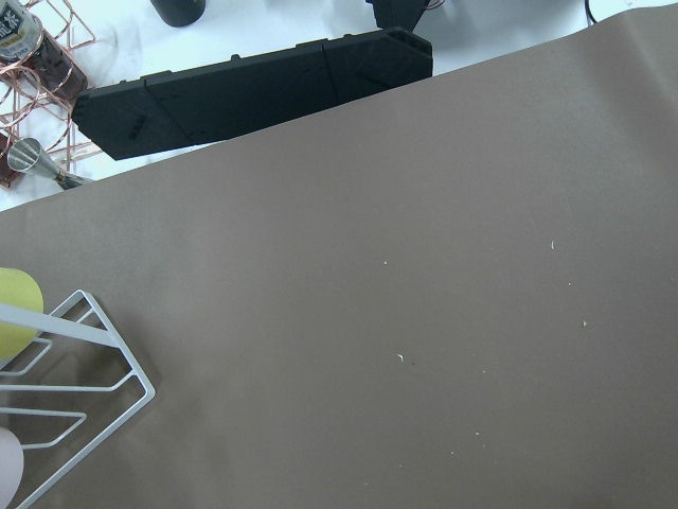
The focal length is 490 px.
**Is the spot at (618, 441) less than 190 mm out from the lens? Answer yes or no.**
No.

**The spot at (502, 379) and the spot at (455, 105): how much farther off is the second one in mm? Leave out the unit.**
81

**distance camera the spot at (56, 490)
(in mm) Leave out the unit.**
435

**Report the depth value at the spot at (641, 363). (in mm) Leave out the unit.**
394

